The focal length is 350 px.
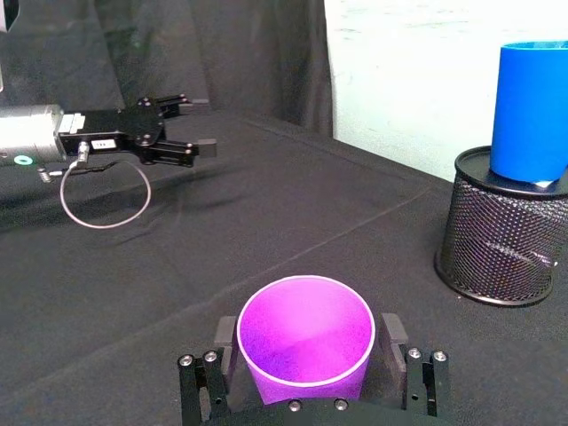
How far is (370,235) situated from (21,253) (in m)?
0.37

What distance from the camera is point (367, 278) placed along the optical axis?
30.4 centimetres

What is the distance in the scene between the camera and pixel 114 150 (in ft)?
1.17

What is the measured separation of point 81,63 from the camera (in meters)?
0.67

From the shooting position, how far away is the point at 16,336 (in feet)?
0.89

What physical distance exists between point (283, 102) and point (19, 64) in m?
0.57

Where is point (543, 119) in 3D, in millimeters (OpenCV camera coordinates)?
(156, -56, 207)

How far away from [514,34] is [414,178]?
0.34 metres

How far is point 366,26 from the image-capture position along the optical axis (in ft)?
2.69

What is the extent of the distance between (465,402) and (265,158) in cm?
43.2

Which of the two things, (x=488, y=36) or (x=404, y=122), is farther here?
(x=404, y=122)

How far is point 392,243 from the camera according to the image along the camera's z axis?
1.129 ft

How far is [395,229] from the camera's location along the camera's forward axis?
0.36m

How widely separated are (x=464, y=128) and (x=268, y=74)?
1.569ft

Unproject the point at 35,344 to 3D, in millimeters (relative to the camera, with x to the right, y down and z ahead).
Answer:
(-189, 100, 265)

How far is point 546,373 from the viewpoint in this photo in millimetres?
216

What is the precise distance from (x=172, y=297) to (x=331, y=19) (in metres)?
0.87

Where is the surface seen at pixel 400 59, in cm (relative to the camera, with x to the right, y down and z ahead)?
(26.0, -34.3, 76.9)

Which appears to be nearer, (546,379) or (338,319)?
(338,319)

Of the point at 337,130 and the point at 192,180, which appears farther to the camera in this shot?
the point at 337,130

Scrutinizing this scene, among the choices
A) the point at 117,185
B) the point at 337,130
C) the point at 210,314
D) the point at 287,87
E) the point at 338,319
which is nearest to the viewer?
the point at 338,319

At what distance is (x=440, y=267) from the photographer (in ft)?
0.99

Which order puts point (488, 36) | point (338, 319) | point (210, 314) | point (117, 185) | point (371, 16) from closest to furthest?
point (338, 319) → point (210, 314) → point (117, 185) → point (488, 36) → point (371, 16)
